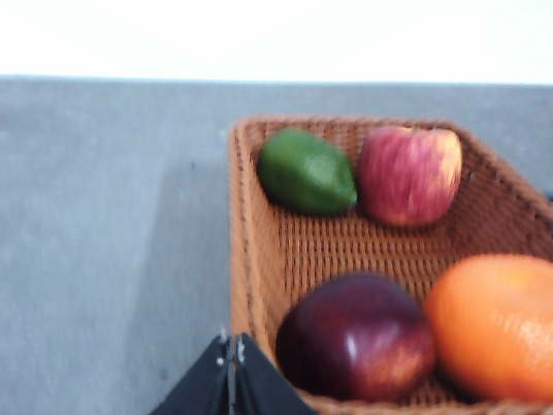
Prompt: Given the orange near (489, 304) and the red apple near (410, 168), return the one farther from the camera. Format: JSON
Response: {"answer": "red apple"}

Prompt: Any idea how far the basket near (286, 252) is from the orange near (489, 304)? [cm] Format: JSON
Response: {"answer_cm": 14.4}

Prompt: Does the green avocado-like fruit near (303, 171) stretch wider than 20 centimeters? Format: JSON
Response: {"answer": false}

